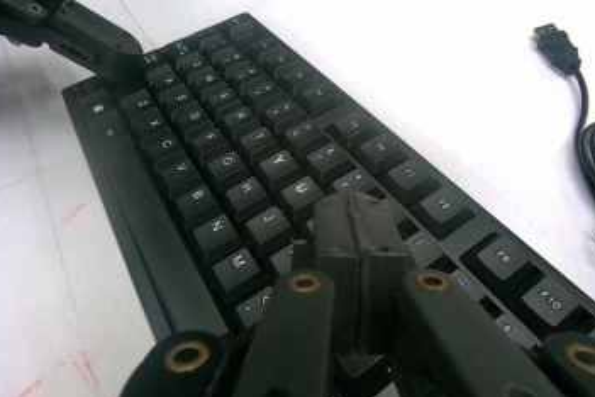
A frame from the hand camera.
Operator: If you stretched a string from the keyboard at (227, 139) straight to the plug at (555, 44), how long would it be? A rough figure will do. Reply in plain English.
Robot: About 209 mm.
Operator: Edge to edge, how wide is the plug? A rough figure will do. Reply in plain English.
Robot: I'd put it at 17 mm.
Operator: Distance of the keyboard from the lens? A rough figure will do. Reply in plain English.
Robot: 181 mm or so.
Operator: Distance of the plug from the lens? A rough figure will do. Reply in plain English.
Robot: 227 mm or so.
